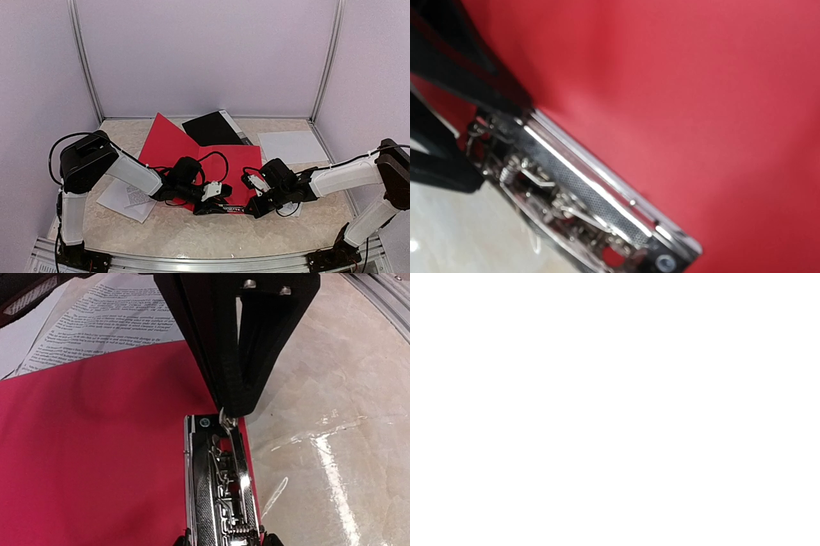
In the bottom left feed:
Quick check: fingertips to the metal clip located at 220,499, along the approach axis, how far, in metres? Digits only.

0.020

